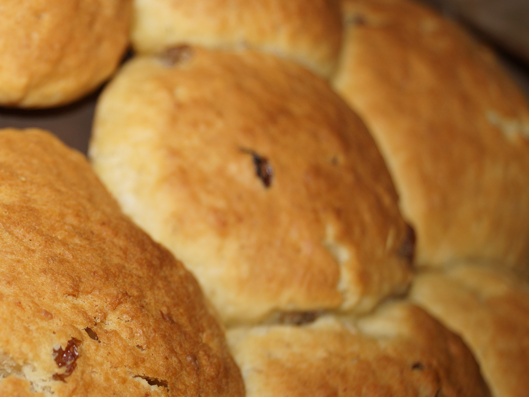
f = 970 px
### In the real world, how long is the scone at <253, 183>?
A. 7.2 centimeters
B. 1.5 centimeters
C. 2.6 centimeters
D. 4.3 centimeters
A

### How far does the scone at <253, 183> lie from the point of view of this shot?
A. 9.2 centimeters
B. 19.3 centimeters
B

